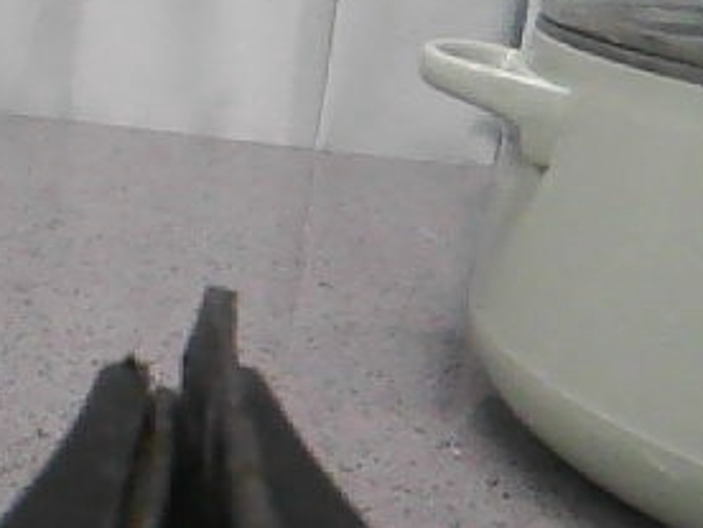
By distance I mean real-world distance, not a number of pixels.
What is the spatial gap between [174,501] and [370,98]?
0.68m

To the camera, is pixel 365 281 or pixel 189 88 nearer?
pixel 365 281

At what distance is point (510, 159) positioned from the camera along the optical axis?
0.41 meters

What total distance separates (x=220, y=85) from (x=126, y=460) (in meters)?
0.69

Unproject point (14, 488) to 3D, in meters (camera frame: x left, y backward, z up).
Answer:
(0.094, -0.345, -0.063)

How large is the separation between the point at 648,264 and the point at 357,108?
0.45m

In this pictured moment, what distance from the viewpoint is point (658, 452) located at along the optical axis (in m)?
0.35

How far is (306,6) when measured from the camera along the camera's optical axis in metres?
0.76

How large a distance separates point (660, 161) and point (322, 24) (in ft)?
1.47

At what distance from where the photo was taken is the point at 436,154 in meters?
0.80

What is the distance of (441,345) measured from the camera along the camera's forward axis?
0.50 metres

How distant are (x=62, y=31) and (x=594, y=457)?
495 mm

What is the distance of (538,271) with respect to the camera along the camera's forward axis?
1.256ft

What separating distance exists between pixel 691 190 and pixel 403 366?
0.533 feet

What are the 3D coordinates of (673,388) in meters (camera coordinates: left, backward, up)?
(-0.083, -0.346, -0.032)

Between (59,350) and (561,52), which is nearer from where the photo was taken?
(561,52)

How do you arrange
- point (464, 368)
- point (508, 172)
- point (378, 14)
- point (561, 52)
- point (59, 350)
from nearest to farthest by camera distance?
point (561, 52)
point (508, 172)
point (59, 350)
point (464, 368)
point (378, 14)

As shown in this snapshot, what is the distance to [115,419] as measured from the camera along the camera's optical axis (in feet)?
0.37

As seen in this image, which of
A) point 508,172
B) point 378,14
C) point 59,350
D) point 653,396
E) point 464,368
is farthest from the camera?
point 378,14

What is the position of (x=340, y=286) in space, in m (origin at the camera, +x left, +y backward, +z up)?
(0.005, -0.548, -0.010)

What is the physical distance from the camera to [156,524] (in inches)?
4.19

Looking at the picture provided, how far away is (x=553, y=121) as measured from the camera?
0.38m

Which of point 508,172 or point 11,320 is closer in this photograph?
point 508,172
